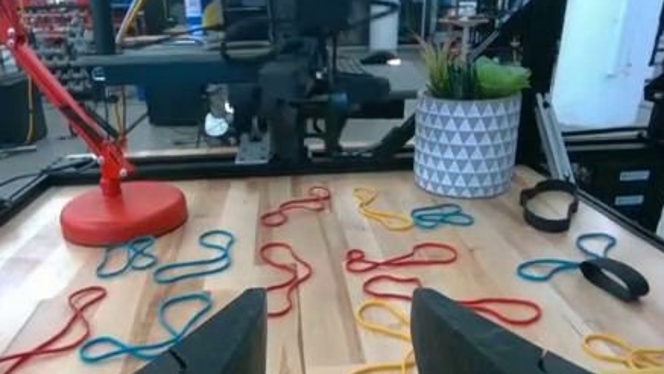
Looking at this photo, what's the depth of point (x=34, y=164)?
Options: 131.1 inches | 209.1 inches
131.1 inches

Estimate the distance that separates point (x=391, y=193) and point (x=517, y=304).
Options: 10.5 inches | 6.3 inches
10.5 inches

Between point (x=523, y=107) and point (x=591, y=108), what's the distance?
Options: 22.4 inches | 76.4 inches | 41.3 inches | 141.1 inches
141.1 inches

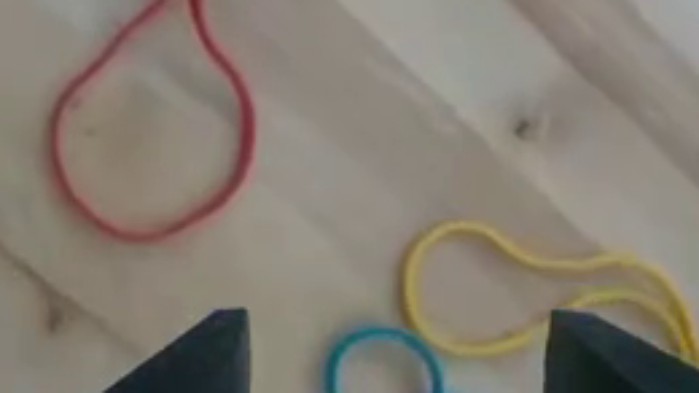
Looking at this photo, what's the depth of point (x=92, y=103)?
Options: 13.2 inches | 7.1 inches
7.1 inches

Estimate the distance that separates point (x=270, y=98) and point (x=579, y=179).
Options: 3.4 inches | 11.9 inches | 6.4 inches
3.4 inches

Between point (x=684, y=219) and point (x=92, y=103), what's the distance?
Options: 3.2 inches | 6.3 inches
6.3 inches

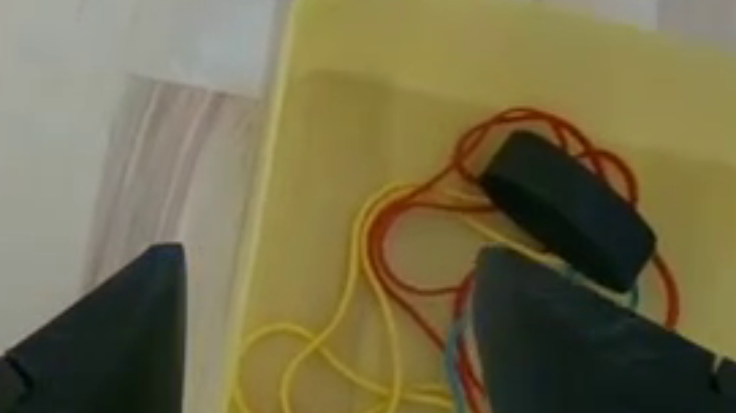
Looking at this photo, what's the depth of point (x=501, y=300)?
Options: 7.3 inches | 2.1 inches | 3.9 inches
3.9 inches

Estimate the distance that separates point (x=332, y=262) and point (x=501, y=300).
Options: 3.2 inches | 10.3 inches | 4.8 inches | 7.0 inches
7.0 inches

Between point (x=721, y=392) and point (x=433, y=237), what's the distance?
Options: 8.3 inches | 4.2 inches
8.3 inches

